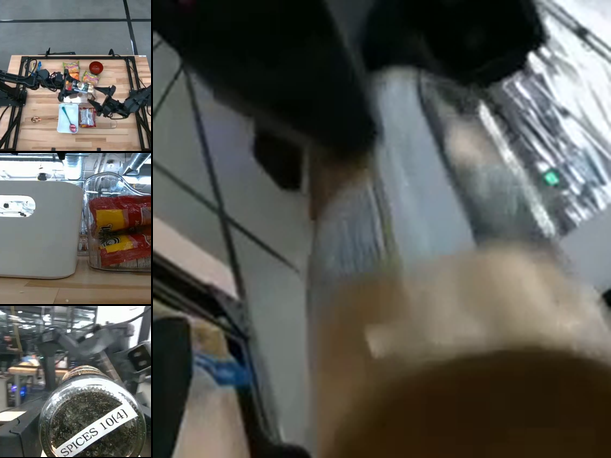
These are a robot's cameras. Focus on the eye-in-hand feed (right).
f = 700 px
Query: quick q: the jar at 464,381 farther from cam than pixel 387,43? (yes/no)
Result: no
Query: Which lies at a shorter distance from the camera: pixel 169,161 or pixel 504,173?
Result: pixel 504,173
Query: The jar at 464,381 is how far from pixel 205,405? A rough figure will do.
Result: ~64 cm
